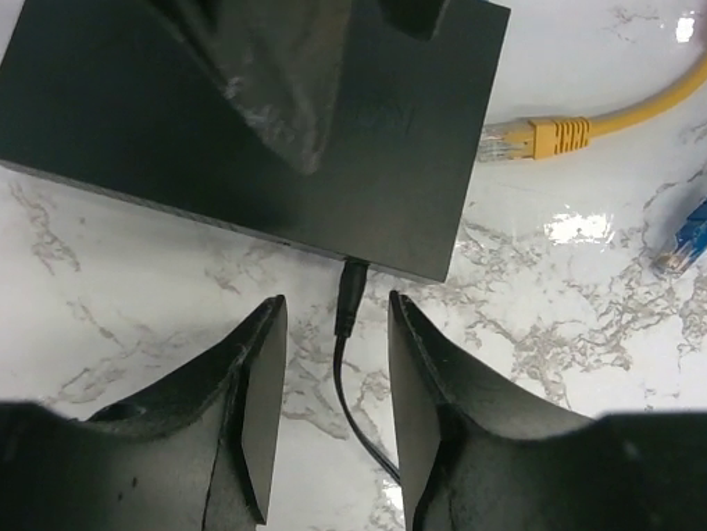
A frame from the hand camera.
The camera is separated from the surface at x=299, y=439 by 20 centimetres.
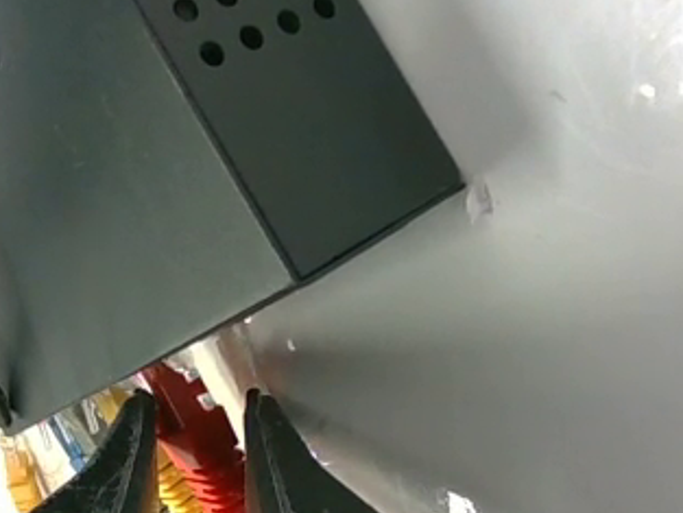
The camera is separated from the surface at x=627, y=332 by 9 centimetres.
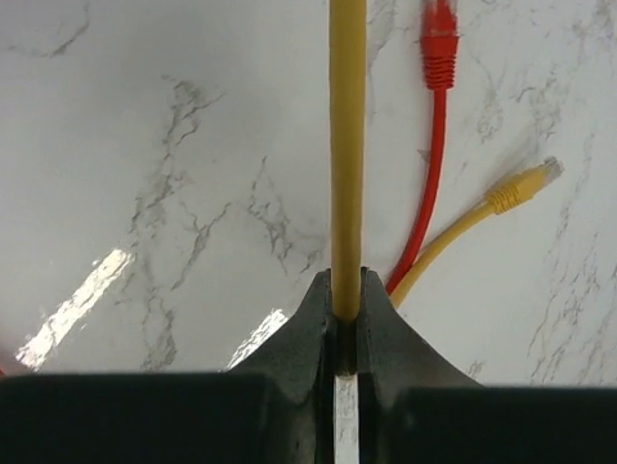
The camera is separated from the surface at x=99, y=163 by 17 centimetres.
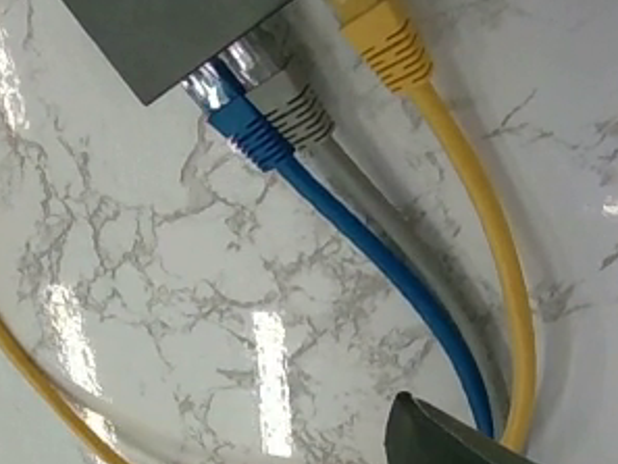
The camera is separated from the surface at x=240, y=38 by 20 centimetres.
